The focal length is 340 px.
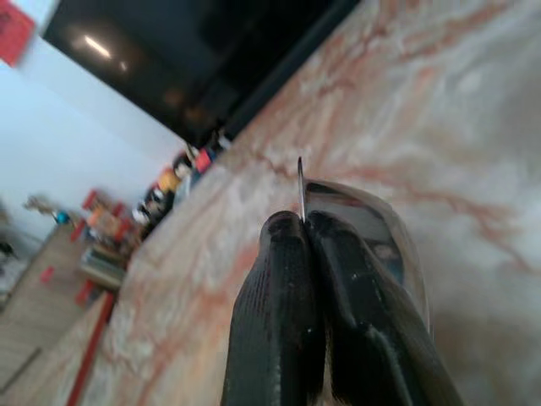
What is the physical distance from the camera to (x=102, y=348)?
681mm

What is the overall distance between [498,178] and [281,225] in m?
0.199

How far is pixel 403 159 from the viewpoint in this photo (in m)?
0.298

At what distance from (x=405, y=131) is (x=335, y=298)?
0.288m

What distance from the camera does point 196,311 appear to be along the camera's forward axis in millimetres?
443

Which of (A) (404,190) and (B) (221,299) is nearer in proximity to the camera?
(A) (404,190)

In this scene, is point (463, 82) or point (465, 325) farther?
point (463, 82)

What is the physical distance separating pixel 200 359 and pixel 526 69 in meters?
0.400

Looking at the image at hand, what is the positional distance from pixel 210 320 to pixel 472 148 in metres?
0.325

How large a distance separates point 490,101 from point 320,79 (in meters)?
0.323

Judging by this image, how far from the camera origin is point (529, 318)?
0.537 feet

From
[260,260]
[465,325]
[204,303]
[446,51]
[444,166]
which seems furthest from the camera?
[204,303]

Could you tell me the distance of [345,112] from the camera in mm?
424

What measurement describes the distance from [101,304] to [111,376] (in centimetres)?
38.9

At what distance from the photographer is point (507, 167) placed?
0.219 meters

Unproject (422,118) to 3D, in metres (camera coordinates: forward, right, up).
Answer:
(0.308, 0.137, 0.073)

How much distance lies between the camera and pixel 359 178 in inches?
13.01

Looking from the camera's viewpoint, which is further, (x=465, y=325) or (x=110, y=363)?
(x=110, y=363)

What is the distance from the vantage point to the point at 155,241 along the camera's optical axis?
2.612 ft

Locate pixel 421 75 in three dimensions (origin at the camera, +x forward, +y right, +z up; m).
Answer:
(0.343, 0.153, 0.125)

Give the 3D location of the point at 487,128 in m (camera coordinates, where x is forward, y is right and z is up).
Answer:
(0.247, 0.158, 0.051)

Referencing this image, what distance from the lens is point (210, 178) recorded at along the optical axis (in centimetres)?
72.7

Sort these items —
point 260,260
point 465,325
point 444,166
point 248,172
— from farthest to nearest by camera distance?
1. point 248,172
2. point 444,166
3. point 465,325
4. point 260,260
